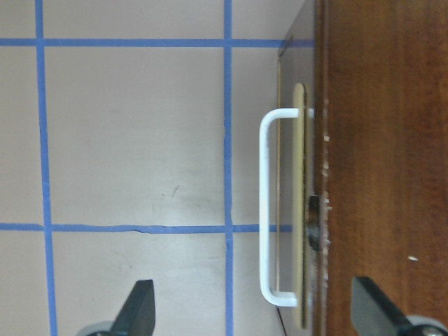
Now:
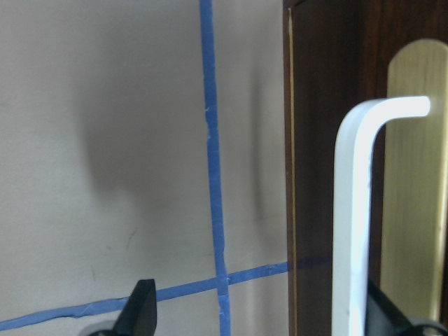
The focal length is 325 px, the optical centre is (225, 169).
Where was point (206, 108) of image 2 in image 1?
[224, 118]
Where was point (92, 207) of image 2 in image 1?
[156, 170]
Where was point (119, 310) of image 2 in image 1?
[165, 233]
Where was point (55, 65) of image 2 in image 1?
[144, 92]
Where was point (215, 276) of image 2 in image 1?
[224, 224]
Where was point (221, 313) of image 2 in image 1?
[227, 250]
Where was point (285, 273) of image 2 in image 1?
[274, 232]
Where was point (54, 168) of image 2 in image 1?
[139, 146]
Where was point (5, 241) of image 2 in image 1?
[112, 183]
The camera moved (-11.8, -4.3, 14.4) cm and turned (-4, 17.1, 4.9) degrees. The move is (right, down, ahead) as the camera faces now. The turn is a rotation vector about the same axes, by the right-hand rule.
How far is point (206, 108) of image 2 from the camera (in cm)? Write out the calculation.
In image 1: (224, 118)
Lens distortion: small
With the camera's turn undone = (224, 118) rotated by (4, -17.1, -4.9) degrees = (117, 96)
Parallax in x = 117 - 206 = -89 px
Pixels from centre = 117 - 225 = -108 px
Depth = (focal length · move right - pixels from centre · move ahead) / parallax = (325 · (-11.8) - (-108) · 14.4) / (-89) = (-3835 - (-1555.2)) / (-89) = -2279.8 / (-89) = 25.6 cm
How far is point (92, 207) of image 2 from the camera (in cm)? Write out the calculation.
In image 1: (156, 170)
Lens distortion: small
With the camera's turn undone = (156, 170) rotated by (4, -17.1, -4.9) degrees = (43, 157)
Parallax in y = 157 - 207 = -50 px
Pixels from centre = 157 - 169 = -12 px
Depth = (focal length · move down - pixels from centre · move ahead) / parallax = (325 · (-4.3) - (-12) · 14.4) / (-50) = (-1397.5 - (-172.8)) / (-50) = -1224.7 / (-50) = 24.5 cm
